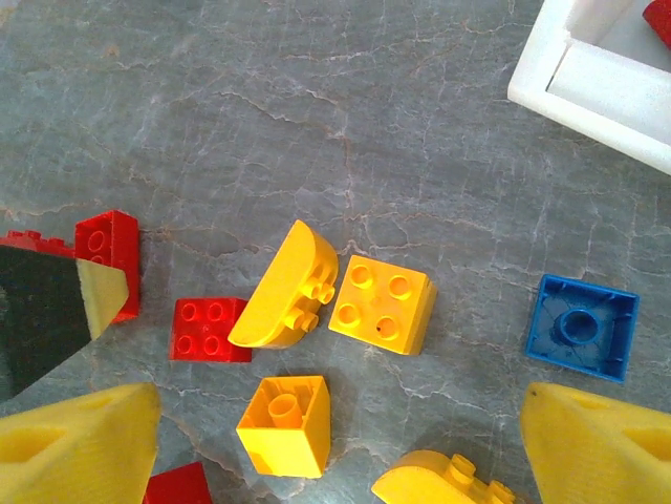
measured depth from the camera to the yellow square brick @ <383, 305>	158 mm
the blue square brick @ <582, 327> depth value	151 mm
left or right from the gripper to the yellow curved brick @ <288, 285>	Left
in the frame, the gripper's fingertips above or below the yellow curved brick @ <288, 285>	Below
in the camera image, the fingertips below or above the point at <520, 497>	Above
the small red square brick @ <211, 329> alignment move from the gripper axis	65 mm to the left, 53 mm down
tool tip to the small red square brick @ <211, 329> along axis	97 mm
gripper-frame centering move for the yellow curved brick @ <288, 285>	23 mm to the left, 22 mm down
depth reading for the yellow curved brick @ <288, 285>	182 mm
